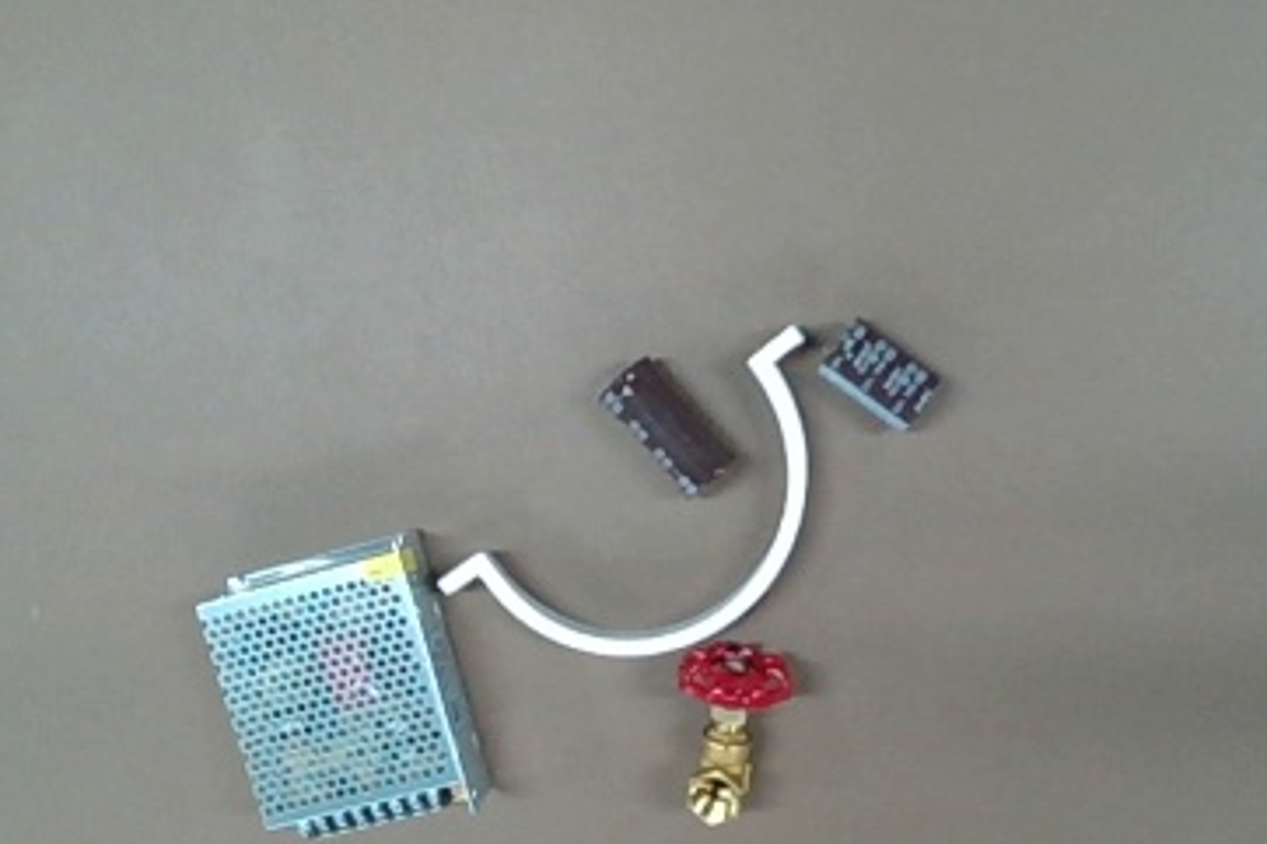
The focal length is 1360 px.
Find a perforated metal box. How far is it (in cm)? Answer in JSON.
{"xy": [330, 649], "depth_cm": 60.7}
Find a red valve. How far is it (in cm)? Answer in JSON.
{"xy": [733, 677], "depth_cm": 59.5}
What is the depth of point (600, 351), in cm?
61.8
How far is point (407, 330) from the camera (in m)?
0.624
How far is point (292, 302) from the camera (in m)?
0.627
